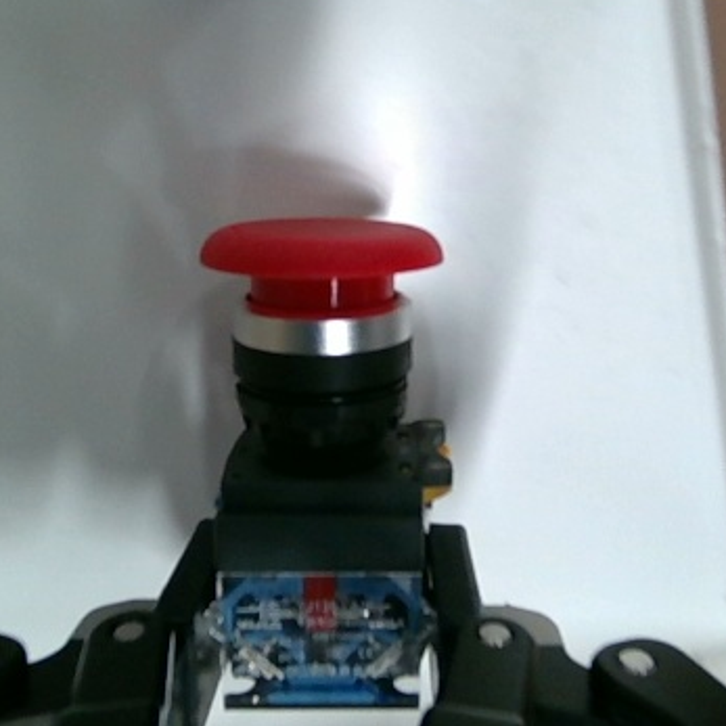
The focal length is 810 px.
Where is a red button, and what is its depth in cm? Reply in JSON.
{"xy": [323, 250], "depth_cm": 13.3}
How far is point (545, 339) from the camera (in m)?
0.189
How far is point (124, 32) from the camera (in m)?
0.163
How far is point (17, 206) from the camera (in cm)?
16.8
